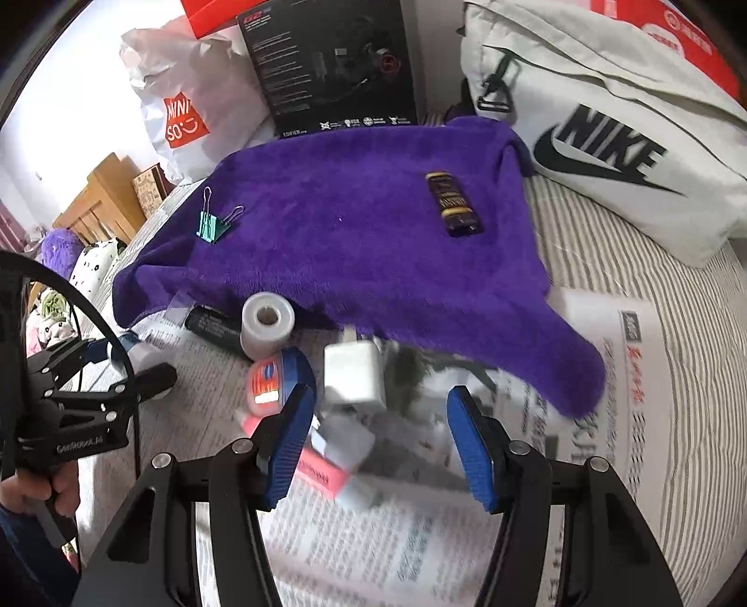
Input: If this were one lens of a stereo pair, which would show the smaller disparity between left and right images: the black bar or the pink tube?
Output: the black bar
Input: Nudging the black bar so it sits nearer the image's vertical centre line means moving it which way, right or left?
Output: right
Input: In 'the black bar is ___ the camera than the pink tube', which phrase, closer to or farther from, would make the sentence wrong?
Output: closer to
Input: In the horizontal range covered by the white plug and the black bar, is the black bar at the left or right end?
Output: left
